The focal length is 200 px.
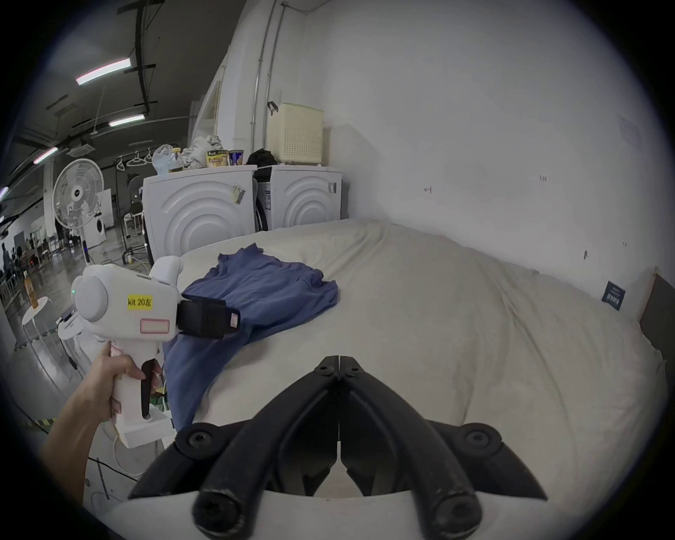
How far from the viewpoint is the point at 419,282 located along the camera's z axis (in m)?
0.492

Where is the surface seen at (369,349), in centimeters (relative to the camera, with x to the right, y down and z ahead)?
(5.0, 12.4, 29.4)

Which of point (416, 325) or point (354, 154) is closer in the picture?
point (416, 325)

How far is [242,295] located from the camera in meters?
0.376

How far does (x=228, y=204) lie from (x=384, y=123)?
1.093 m

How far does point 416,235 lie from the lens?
37.89 inches

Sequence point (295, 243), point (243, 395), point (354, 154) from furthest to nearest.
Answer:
point (354, 154), point (295, 243), point (243, 395)

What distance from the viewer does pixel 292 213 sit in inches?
44.62

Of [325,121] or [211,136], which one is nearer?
[211,136]

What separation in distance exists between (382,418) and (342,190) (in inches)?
63.80

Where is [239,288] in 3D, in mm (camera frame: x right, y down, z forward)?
(-225, 42, 423)

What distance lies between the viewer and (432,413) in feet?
0.614

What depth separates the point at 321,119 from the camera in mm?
1257

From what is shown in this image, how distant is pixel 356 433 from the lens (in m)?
0.069

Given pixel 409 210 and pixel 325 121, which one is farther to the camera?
pixel 325 121

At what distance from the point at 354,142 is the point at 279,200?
767 mm

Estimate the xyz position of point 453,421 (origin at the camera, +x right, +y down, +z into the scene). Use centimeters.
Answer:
(14.3, 18.6, 17.2)

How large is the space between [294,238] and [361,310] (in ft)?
1.708

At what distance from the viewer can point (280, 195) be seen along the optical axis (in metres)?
1.031

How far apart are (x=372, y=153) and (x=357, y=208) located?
42.7cm

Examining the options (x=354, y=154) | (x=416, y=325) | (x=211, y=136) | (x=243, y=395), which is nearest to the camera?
(x=243, y=395)

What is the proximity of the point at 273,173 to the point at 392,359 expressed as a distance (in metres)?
1.023

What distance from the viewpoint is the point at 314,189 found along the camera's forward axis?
1181mm
